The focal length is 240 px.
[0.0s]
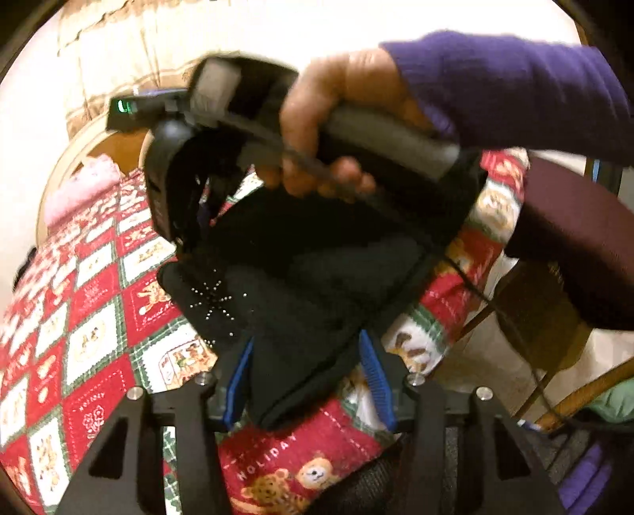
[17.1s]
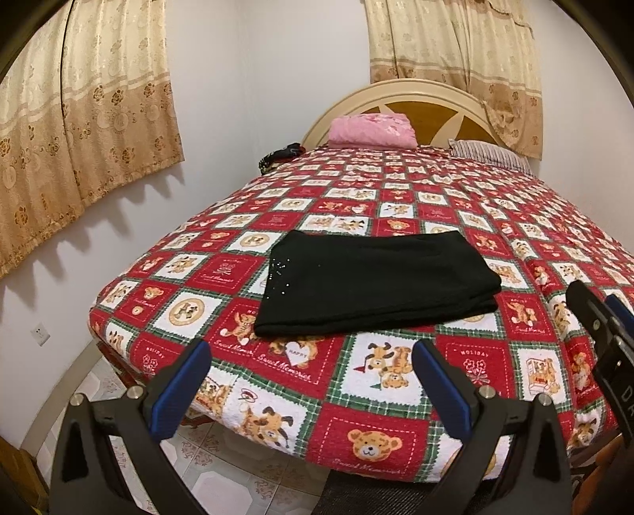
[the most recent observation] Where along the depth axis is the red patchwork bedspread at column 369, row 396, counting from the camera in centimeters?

19.0

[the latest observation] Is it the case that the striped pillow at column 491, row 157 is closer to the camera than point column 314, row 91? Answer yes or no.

yes

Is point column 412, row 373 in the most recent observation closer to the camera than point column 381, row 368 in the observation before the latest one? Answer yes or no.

no

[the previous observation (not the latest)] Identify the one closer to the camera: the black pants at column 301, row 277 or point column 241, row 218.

black pants at column 301, row 277

